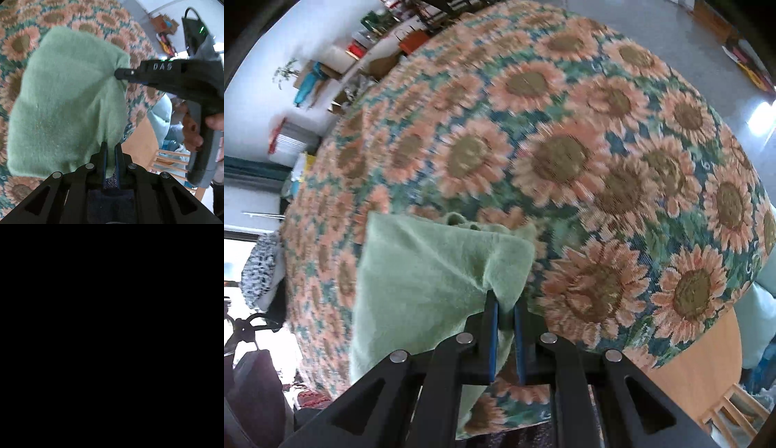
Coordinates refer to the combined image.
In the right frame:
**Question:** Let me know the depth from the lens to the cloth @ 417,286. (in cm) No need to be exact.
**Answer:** The depth is 14cm.

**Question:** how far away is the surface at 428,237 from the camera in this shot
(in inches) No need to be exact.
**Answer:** It's about 6in away.

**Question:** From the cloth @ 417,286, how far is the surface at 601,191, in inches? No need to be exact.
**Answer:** I'd say 6in.

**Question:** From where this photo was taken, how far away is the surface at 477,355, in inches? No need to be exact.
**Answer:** 3in from the camera.

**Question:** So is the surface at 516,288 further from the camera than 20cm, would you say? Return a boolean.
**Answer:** False

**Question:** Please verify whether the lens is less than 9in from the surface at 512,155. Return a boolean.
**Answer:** True

